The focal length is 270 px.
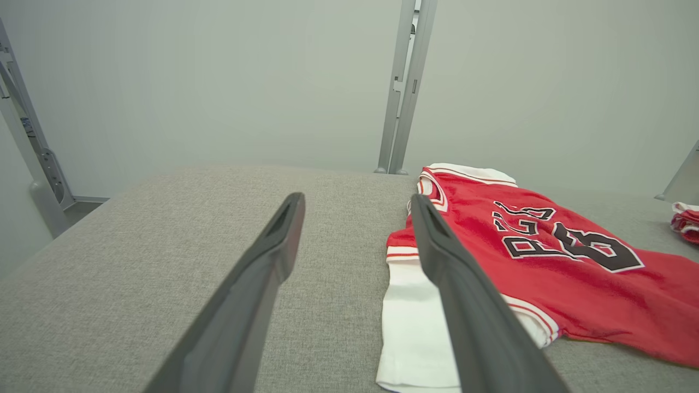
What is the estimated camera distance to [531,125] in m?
0.758

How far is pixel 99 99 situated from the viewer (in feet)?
2.317

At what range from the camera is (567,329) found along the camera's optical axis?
0.216m

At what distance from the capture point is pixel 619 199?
49.4 cm

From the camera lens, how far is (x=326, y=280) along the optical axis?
25.3 centimetres

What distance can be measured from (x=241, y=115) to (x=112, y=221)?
486 mm

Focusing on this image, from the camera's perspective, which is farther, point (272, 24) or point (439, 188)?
point (272, 24)

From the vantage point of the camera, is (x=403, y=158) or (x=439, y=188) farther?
(x=403, y=158)

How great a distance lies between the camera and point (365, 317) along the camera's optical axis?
224mm

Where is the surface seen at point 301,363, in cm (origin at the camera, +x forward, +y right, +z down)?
(19.1, -3.4, 12.9)

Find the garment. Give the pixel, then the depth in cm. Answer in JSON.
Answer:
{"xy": [546, 257], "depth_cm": 27.2}

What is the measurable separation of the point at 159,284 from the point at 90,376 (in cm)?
7.9

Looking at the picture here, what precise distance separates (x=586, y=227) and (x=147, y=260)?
1.650ft

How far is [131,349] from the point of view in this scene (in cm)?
18.8

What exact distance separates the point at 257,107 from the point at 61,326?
0.627m

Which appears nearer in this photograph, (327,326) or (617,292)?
(327,326)

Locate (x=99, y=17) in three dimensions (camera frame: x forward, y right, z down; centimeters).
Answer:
(61.4, -60.7, -41.3)

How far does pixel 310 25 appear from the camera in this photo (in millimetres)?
641
